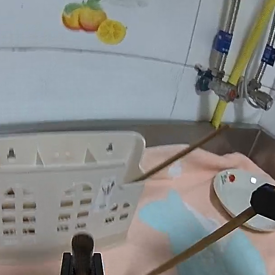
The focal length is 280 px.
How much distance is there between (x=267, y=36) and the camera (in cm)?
51.9

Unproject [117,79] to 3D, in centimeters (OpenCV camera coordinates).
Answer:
(-2.8, -9.1, 42.7)

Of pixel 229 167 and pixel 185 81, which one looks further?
pixel 229 167

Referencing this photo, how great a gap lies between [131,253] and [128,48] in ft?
0.981

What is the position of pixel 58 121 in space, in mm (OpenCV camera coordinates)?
(-116, -26, 404)

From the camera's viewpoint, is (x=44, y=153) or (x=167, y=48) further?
(x=167, y=48)

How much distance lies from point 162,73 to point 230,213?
10.85 inches

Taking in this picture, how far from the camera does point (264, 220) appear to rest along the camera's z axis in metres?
0.492

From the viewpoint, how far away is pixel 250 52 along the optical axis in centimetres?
50.5

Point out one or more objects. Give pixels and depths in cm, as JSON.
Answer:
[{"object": "cream utensil holder", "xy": [61, 194], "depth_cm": 26.8}]

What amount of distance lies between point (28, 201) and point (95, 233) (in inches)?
4.31

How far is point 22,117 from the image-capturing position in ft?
1.214

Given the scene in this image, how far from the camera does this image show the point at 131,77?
440mm

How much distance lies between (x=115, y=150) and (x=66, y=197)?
10.5 cm

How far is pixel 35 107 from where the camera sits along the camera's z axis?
37.5 cm

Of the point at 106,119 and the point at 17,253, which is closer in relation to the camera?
the point at 17,253

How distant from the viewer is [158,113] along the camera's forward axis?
1.654ft

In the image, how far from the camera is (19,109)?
0.363 meters
